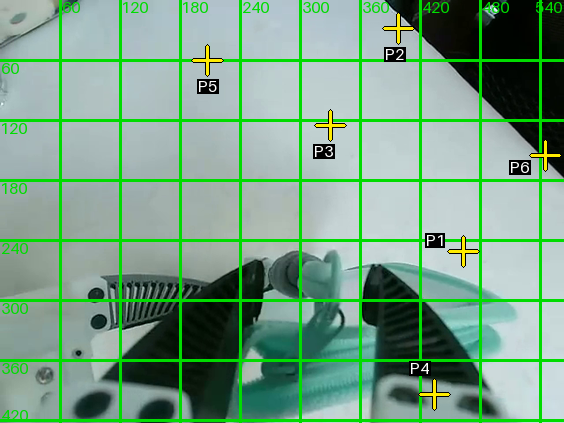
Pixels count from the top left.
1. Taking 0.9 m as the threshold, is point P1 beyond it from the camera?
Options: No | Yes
No
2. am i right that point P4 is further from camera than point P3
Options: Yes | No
No
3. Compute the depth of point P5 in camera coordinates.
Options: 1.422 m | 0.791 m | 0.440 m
0.440 m
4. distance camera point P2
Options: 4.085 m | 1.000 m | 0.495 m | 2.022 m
0.495 m
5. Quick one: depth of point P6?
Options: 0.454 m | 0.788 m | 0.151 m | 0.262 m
0.454 m
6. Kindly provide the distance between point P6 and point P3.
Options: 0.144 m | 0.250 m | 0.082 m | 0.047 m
0.250 m
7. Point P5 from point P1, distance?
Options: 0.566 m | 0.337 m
0.337 m
